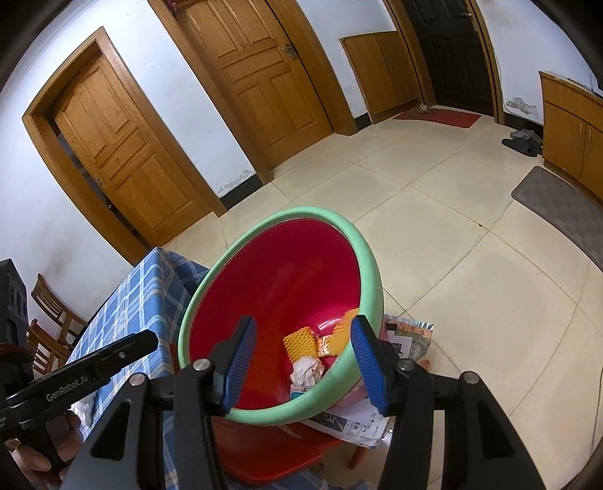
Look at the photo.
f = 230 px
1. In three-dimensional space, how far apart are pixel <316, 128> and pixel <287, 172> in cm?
Around 60.9 centimeters
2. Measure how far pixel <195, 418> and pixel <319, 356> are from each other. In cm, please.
Around 37.4 centimeters
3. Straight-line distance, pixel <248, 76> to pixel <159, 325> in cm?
Around 197.7 centimeters
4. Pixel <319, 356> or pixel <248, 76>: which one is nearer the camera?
Pixel <319, 356>
